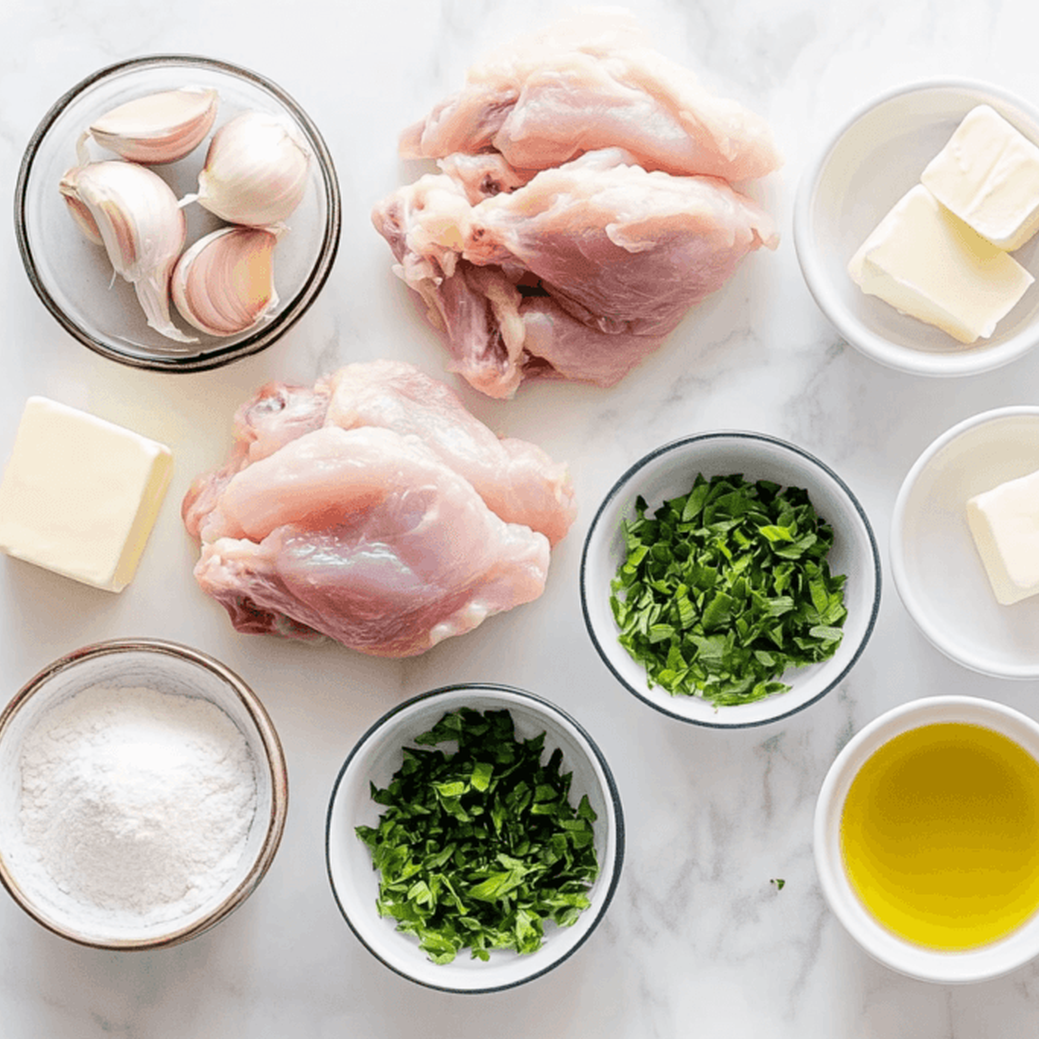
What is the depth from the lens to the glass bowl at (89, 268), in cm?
69.5
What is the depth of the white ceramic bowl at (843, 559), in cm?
68.8
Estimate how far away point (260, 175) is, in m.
0.678
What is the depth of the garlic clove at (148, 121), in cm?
68.1
